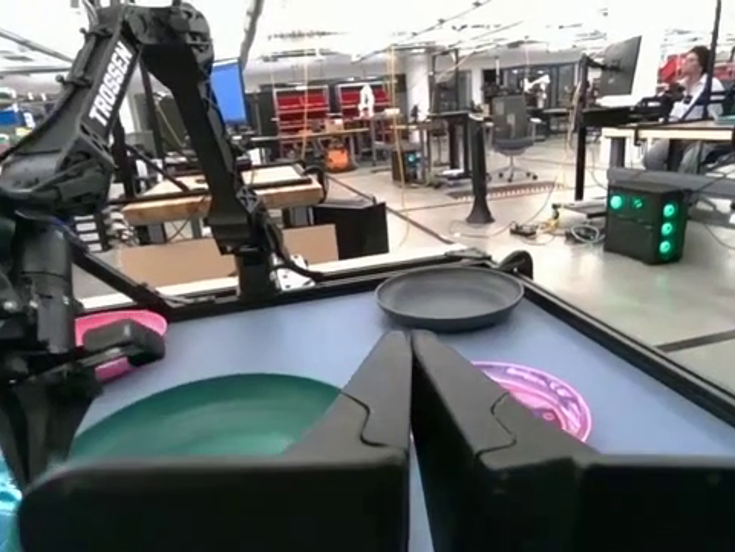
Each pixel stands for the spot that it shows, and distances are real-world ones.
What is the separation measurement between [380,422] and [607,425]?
1.400ft

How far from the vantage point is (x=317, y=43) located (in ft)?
14.292

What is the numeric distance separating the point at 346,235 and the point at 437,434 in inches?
101.15

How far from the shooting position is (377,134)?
15.771ft

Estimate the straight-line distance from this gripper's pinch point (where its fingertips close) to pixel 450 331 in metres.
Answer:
0.527

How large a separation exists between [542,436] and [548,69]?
5.195 metres

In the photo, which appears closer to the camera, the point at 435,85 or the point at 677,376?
the point at 677,376

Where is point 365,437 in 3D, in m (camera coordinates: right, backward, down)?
(0.000, -0.062, 0.020)

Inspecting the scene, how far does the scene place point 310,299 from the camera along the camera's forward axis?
77.4 cm

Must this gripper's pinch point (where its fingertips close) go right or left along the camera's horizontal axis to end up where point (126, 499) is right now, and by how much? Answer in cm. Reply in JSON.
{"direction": "left", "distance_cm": 2.6}

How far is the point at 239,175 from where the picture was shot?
66.1cm

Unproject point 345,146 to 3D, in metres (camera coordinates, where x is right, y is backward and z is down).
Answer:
(-0.215, -4.775, -1.244)

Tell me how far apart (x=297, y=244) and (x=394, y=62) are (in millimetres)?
3065

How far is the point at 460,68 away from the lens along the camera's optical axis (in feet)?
15.129

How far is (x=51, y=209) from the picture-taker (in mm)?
369

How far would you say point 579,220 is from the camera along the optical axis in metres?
4.008

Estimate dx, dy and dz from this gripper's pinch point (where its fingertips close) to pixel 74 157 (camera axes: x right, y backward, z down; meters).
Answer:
(-0.241, -0.279, -0.112)

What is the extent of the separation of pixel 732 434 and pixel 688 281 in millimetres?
2936

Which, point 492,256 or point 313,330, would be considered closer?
point 313,330

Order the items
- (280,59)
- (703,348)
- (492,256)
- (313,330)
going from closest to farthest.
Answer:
(313,330), (492,256), (703,348), (280,59)

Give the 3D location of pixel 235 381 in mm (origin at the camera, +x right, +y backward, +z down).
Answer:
(-124, -465, 98)

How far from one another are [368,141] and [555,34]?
1.926 m

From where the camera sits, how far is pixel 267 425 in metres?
0.443

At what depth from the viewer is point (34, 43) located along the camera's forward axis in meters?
3.782

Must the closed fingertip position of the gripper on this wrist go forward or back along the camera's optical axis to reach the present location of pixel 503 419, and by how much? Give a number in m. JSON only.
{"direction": "back", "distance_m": 0.042}

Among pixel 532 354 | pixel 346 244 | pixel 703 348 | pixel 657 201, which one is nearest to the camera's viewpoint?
pixel 532 354

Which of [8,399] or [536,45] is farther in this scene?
[536,45]
